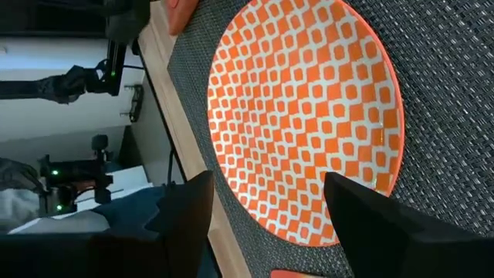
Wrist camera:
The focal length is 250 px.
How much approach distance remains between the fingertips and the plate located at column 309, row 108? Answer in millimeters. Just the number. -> 99
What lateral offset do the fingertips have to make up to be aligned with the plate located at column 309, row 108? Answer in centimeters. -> 4 right
